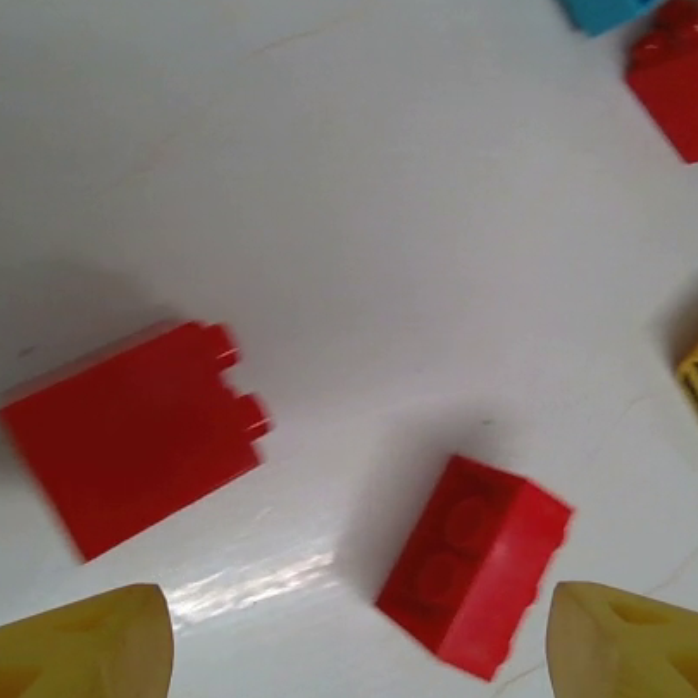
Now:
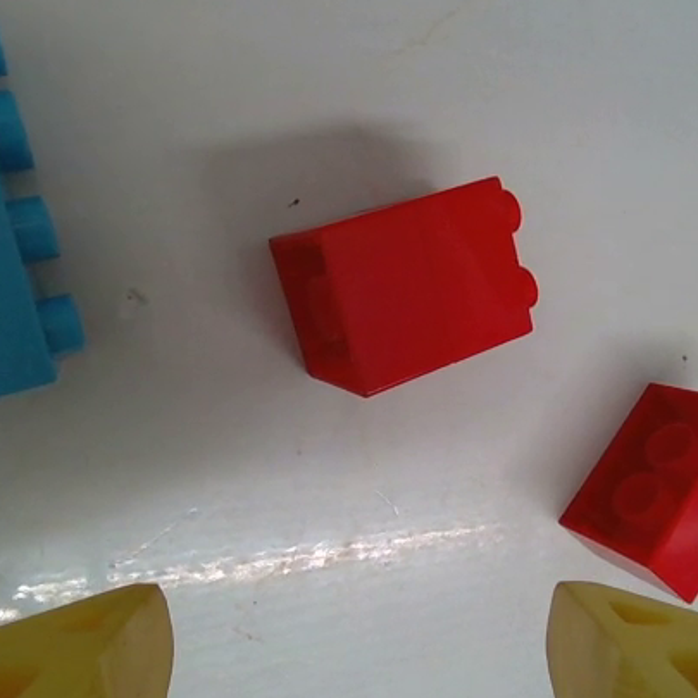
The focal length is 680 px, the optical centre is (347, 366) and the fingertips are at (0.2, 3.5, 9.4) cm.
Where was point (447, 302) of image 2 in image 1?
[160, 453]
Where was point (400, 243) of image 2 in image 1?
[96, 406]
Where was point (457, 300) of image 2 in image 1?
[172, 449]
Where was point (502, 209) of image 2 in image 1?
[208, 350]
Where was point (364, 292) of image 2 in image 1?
[64, 462]
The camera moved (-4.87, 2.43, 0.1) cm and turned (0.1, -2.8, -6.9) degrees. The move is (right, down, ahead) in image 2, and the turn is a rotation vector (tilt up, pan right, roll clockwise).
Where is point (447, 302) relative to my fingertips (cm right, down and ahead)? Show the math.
In image 1: (160, 453)
Lens distortion: small
Corrected for the turn = (160, 453) rotated by (-0.1, 2.8, 6.9) degrees = (186, 432)
Parallax in x = 186 - 447 = -261 px
Pixels from centre = 186 - 347 = -161 px
Depth = (focal length * move right - pixels from centre * move ahead) / parallax = (680 * (-4.87) - (-161) * 0.1) / (-261) = (-3311.6 - (-16.1)) / (-261) = -3295.5 / (-261) = 12.6 cm
Right of the camera = (x - centre x) * depth / focal length = (447 - 347) * 12.6 / 680 = 1.9 cm
Down from the camera = (y - centre y) * depth / focal length = (302 - 366) * 12.6 / 680 = -1.2 cm
Offset = (right, down, depth) - fingertips = (1.9, -1.2, 12.6) - (0.2, 3.5, 9.4) = (1.7, -4.7, 3.2) cm
Between the fingers? no
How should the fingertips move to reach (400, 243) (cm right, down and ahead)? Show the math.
In image 1: (96, 406)
Lens distortion: small
Corrected for the turn = (96, 406) rotated by (-0.1, 2.8, 6.9) degrees = (130, 379)
Parallax in x = 130 - 400 = -270 px
Pixels from centre = 130 - 347 = -217 px
Depth = (focal length * move right - pixels from centre * move ahead) / parallax = (680 * (-4.87) - (-217) * 0.1) / (-270) = (-3311.6 - (-21.7)) / (-270) = -3289.9 / (-270) = 12.2 cm
Right of the camera = (x - centre x) * depth / focal length = (400 - 347) * 12.2 / 680 = 1.0 cm
Down from the camera = (y - centre y) * depth / focal length = (243 - 366) * 12.2 / 680 = -2.2 cm
Offset = (right, down, depth) - fingertips = (1.0, -2.2, 12.2) - (0.2, 3.5, 9.4) = (0.8, -5.7, 2.8) cm
Between the fingers? no
